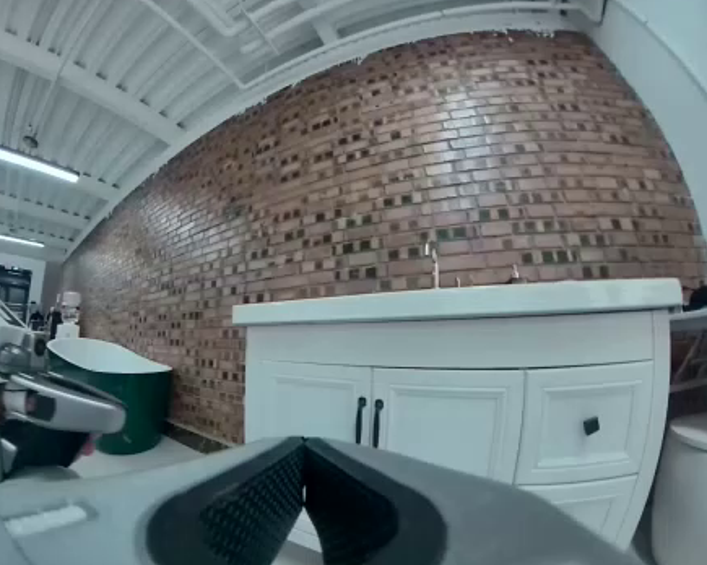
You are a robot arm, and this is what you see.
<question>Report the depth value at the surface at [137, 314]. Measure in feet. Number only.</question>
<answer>5.0</answer>
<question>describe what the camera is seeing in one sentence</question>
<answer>A gripper in the foreground faces a vanity cabinet with a sink tap against a brick wall, with a freestanding tub off to the left.</answer>
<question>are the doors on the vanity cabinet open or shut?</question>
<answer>Both cabinet doors are shut.</answer>
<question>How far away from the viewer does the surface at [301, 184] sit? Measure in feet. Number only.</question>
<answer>4.1</answer>
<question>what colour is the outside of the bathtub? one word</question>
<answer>Green</answer>
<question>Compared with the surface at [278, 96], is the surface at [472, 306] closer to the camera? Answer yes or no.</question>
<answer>Yes</answer>
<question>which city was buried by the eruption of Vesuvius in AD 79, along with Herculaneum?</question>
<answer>Pompeii</answer>
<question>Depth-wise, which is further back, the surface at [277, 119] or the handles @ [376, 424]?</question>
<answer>surface at [277, 119]</answer>
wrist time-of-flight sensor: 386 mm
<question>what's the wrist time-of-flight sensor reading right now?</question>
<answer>386 mm</answer>
